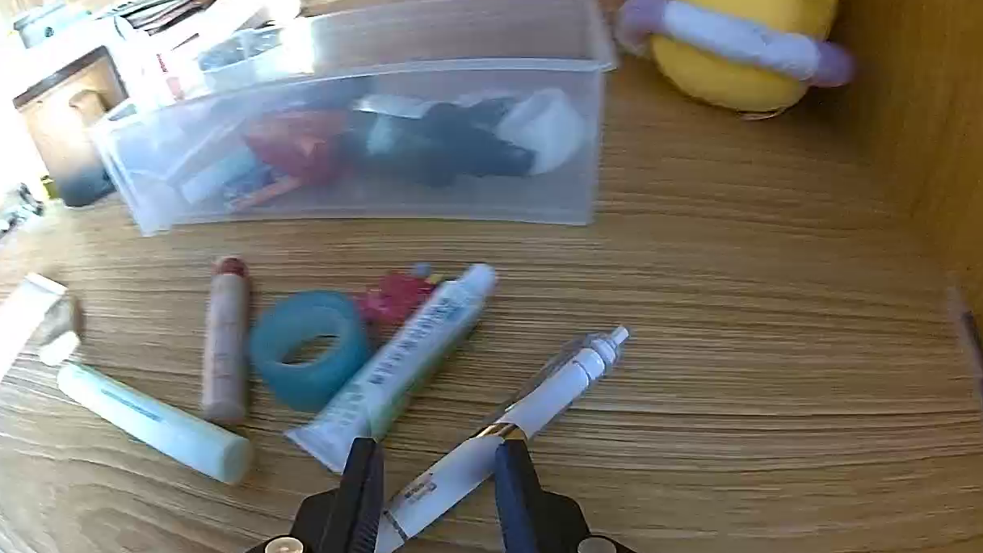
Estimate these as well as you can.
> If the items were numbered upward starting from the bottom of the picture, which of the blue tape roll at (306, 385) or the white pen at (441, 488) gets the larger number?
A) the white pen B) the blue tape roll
B) the blue tape roll
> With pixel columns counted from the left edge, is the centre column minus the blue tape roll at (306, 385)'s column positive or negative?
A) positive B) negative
A) positive
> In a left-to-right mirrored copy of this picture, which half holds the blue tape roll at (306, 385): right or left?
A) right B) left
A) right
